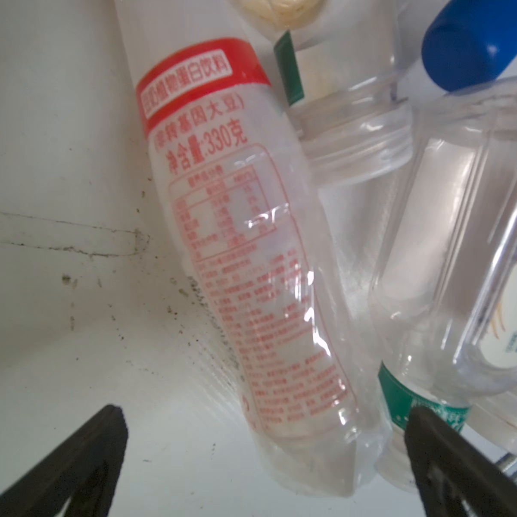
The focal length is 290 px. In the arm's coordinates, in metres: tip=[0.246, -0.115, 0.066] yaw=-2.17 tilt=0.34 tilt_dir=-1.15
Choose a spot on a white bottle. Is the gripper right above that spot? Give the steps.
White bottle: at (238, 196)
Where the gripper would land: (267, 420)
Gap right in the picture ≈ -0.009 m
Gap up in the picture ≈ 0.068 m
Picture right, in the arm's axes = (cos(yaw), sin(yaw)) = (cos(-2.17), sin(-2.17)) = (-0.564, -0.826)
Picture up, in the arm's axes = (-sin(yaw), cos(yaw)) = (0.826, -0.564)
Move = gap right × picture right + gap up × picture up = -0.009 × (-0.564, -0.826) + 0.068 × (0.826, -0.564) = (0.061, -0.031) m
Goal = tip + move = (0.246, -0.115) + (0.061, -0.031) = (0.307, -0.146) m
Distance to move = √(0.061² + (-0.031)²) = 0.068 m
Lined up (within 0.02 m)? 0.068 ≥ 0.02, so no
